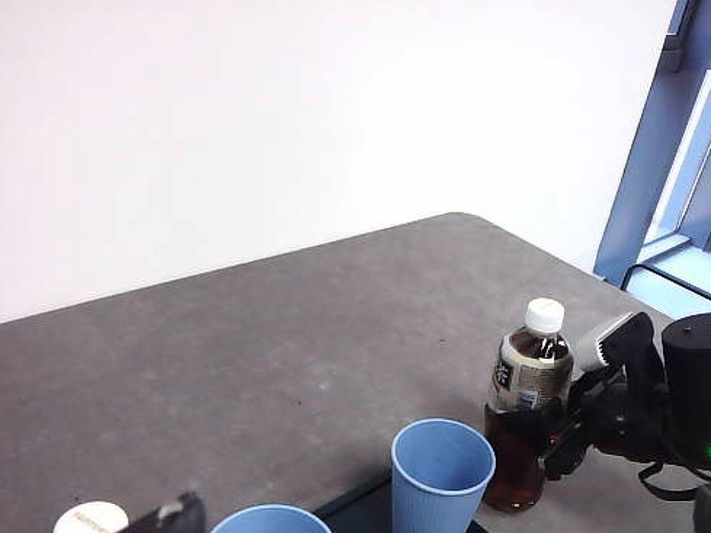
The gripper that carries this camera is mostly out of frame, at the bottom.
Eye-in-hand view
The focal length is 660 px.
sideways offset the bottle at <532, 371> vs gripper
A rough figure will do. -> Something like 7 centimetres to the right.
how far do the fingers have to go forward to get to the white cap at <545, 312>
A rough figure will do. -> It's 42 centimetres.
The white cap at <545, 312> sideways from the fingers: how far? A rough figure will do. -> 8 centimetres to the right, approximately.
What forward advance puts the fingertips level with the bottle at <532, 371>? A rough figure will do. -> Approximately 40 centimetres.
